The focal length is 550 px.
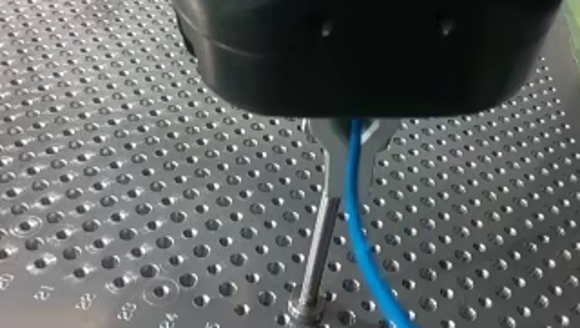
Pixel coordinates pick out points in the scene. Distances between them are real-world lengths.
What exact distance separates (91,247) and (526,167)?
11.34 inches

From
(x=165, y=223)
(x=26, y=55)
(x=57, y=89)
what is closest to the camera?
(x=165, y=223)

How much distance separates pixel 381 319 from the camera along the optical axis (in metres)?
0.269

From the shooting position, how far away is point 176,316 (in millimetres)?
257

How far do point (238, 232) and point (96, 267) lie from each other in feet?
0.241

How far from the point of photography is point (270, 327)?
10.17 inches

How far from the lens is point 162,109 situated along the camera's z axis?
0.386 m

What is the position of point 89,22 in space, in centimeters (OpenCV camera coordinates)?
(-16.9, -11.9, 47.2)

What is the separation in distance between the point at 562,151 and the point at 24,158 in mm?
368

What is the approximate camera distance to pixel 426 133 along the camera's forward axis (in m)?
0.408

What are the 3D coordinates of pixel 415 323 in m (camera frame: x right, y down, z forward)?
(0.062, 0.078, 0.269)

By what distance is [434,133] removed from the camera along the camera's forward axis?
0.404 m

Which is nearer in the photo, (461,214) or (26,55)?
(461,214)

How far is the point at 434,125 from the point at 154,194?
0.698ft

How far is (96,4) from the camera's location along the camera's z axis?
1.642ft

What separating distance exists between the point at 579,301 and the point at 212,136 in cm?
23.9

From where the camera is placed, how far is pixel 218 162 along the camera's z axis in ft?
1.143

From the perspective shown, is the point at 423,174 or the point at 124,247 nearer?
the point at 124,247

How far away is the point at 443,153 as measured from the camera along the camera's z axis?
386 millimetres

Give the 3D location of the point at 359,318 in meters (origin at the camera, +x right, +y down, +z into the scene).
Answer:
(0.034, 0.075, 0.268)

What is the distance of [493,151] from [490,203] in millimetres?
62

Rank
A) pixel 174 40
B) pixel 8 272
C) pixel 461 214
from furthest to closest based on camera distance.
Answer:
pixel 174 40 > pixel 461 214 > pixel 8 272

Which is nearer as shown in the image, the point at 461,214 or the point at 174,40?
the point at 461,214
